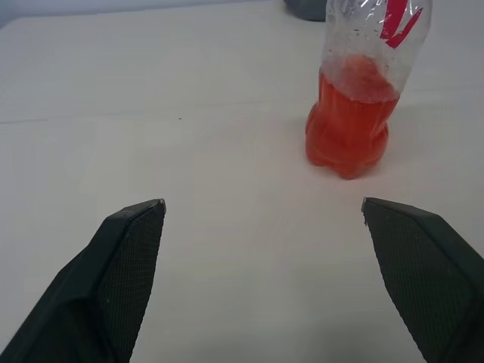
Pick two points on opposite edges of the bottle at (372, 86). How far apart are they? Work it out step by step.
Physical size ≈ 5.1 cm
Opposite edges: (319, 77), (401, 91)
Size in the image = √((401 − 319)² + (91 − 77)²) = 83 px
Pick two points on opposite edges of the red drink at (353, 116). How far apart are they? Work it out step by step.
Physical size ≈ 5.1 cm
Opposite edges: (314, 106), (386, 125)
Size in the image = √((386 − 314)² + (125 − 106)²) = 74 px
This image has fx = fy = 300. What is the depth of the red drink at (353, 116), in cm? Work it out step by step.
Distance from the camera = focal length × physical size ÷ size in the image = 300 × 5.1 ÷ 74 = 20.7 cm
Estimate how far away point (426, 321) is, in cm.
7.1
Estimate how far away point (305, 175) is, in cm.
24.4
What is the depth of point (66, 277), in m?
0.062
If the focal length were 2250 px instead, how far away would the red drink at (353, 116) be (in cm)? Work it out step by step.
Distance from the camera = focal length × physical size ÷ size in the image = 2250 × 5.1 ÷ 74 = 155.1 cm
